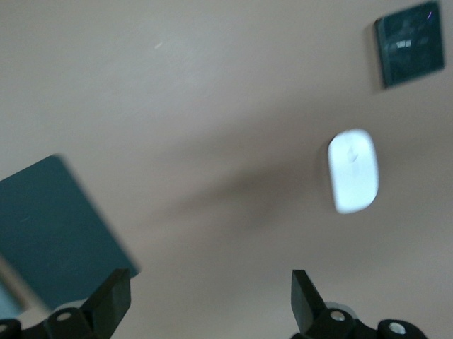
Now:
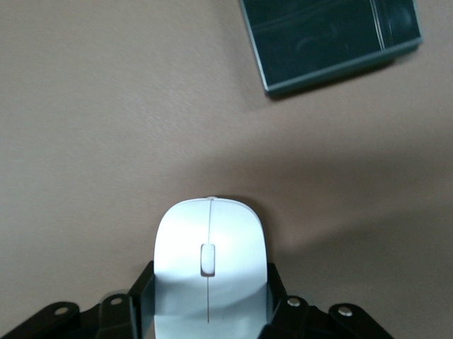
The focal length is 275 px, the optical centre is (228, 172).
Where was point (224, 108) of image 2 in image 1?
[365, 86]
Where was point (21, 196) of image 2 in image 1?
[270, 130]
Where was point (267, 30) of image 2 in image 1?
[389, 55]
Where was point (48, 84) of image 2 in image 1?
[289, 77]
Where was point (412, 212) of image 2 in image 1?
[433, 126]
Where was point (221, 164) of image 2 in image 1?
[361, 110]
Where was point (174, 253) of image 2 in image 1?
[352, 146]
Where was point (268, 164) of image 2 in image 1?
[380, 109]
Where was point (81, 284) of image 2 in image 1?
[294, 169]
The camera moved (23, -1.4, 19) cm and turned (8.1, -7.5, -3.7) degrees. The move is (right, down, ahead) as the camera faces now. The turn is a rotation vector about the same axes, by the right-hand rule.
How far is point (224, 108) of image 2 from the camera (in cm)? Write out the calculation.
In image 1: (365, 86)
Lens distortion: small
Without the rotation = (365, 86) rotated by (-8.1, 7.5, 3.7) degrees = (412, 133)
Parallax in x = 412 - 224 = 188 px
Pixels from centre = 412 - 228 = 184 px
Depth = (focal length × move right - pixels from centre × move ahead) / parallax = (275 × 23 - 184 × 19) / 188 = (6325 - 3496) / 188 = 2829 / 188 = 15.0 cm
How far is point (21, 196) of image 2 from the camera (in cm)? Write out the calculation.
In image 1: (270, 130)
Lens distortion: small
Without the rotation = (270, 130) rotated by (-8.1, 7.5, 3.7) degrees = (309, 173)
Parallax in x = 309 - 21 = 288 px
Pixels from centre = 309 - 228 = 81 px
Depth = (focal length × move right - pixels from centre × move ahead) / parallax = (275 × 23 - 81 × 19) / 288 = (6325 - 1539) / 288 = 4786 / 288 = 16.6 cm
